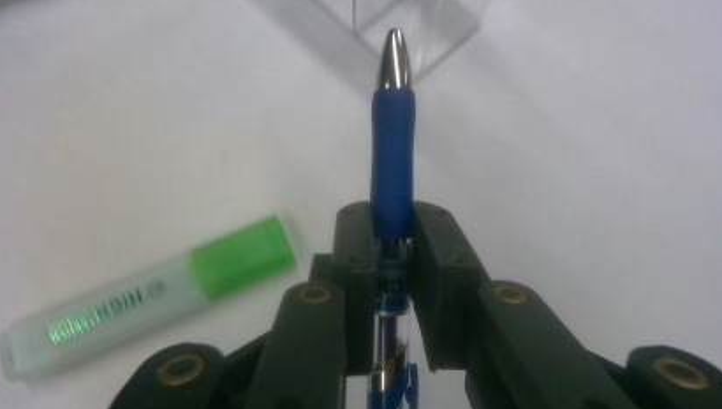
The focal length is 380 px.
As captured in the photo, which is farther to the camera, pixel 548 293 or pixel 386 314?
pixel 548 293

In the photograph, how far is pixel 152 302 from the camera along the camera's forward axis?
15.3 centimetres

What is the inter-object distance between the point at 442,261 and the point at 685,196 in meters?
0.187

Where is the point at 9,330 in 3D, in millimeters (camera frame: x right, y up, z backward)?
(-152, -55, -163)

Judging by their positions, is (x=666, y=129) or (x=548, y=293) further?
(x=666, y=129)

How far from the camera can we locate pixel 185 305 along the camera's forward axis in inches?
6.11

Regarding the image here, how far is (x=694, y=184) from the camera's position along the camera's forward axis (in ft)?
0.624

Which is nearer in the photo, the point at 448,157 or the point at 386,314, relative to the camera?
the point at 386,314

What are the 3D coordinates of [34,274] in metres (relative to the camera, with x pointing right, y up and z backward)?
(-0.148, -0.031, -0.170)

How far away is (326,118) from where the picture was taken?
0.641 ft

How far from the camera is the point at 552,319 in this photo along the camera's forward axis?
0.201 feet

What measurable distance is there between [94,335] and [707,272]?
26.8 centimetres

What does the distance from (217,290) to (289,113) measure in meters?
0.093

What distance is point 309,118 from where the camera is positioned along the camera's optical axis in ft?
0.640

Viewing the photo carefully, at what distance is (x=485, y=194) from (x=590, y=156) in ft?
0.195

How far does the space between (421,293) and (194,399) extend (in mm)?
46

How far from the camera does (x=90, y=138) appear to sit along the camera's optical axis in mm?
189

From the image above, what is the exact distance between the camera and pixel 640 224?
7.23 inches

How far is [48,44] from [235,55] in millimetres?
101

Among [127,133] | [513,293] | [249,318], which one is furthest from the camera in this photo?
[127,133]

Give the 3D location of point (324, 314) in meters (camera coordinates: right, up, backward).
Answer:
(-0.006, -0.018, -0.063)

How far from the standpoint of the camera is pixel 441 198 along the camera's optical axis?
185 mm

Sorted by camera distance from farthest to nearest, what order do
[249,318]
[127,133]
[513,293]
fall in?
1. [127,133]
2. [249,318]
3. [513,293]
